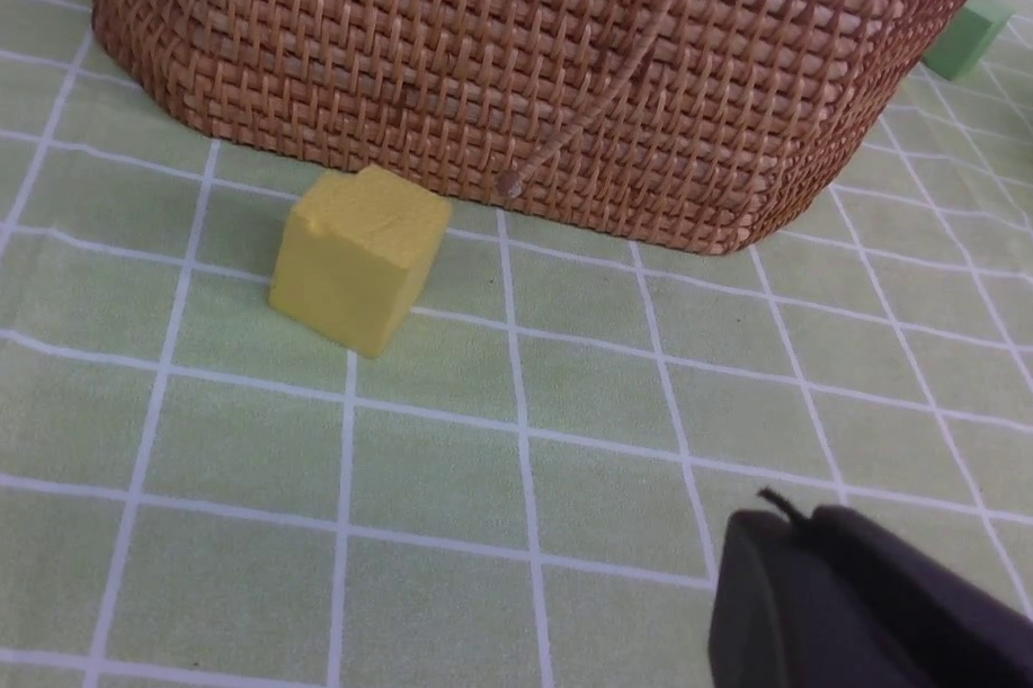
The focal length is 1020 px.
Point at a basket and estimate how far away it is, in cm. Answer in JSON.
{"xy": [531, 54], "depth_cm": 28.2}
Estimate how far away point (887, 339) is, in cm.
37.3
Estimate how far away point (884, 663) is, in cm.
8.7
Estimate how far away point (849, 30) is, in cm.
27.6
